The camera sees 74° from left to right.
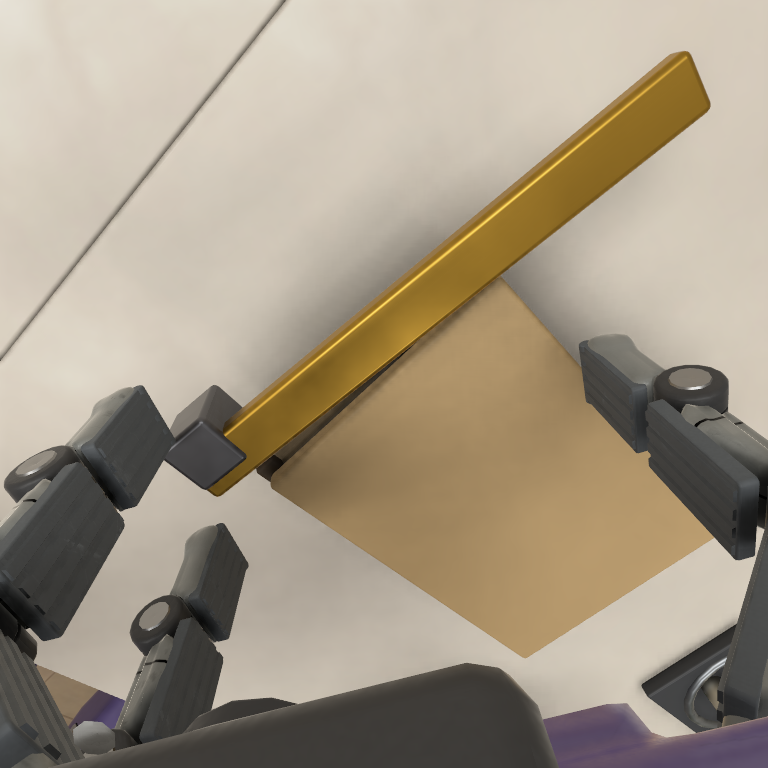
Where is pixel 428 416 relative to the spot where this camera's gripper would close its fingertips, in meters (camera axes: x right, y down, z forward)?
(0.015, -0.004, 0.025)

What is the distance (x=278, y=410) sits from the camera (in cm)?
15.4

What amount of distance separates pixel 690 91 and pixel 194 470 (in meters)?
0.17

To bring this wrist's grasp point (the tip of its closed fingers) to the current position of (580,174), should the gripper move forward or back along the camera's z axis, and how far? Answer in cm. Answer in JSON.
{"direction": "back", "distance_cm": 1.9}

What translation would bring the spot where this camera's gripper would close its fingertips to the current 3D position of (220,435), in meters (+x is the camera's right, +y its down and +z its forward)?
(-0.050, 0.000, 0.002)

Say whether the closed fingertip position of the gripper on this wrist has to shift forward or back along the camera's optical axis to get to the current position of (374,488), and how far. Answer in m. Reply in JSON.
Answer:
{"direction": "forward", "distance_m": 0.038}

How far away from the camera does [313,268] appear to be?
0.690ft

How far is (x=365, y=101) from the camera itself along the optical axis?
0.19 metres

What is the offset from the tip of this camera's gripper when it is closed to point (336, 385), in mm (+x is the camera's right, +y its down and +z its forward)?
(-15, -15, -1)

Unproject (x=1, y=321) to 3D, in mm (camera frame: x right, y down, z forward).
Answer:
(-153, -25, 205)

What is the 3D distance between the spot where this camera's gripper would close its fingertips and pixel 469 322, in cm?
4.5

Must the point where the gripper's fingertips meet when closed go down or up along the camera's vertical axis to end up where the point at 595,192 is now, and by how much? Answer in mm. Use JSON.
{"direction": "up", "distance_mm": 66}

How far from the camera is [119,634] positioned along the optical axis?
287 millimetres

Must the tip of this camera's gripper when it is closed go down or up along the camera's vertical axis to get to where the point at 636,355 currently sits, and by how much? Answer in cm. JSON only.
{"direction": "up", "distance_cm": 2.3}

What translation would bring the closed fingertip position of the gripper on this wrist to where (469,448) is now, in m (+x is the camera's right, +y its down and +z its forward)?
(0.030, 0.008, 0.033)

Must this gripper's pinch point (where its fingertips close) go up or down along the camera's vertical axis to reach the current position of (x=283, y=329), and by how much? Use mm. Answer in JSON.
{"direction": "up", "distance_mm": 39}

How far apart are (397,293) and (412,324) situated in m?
0.01

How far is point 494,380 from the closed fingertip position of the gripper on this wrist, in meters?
0.04

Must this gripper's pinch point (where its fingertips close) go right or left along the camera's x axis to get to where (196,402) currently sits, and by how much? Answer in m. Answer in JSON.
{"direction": "left", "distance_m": 0.063}
